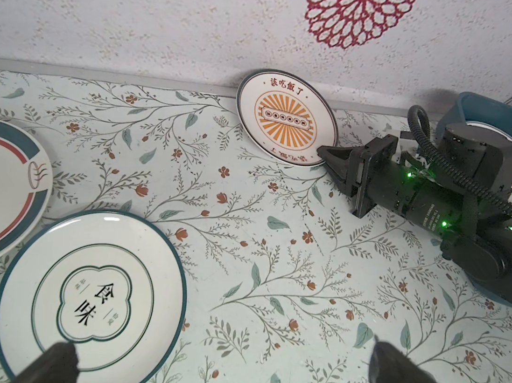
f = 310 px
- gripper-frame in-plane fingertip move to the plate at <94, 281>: Left by 5.2 inches, then down by 6.0 inches.
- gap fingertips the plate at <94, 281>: 11.0 inches.
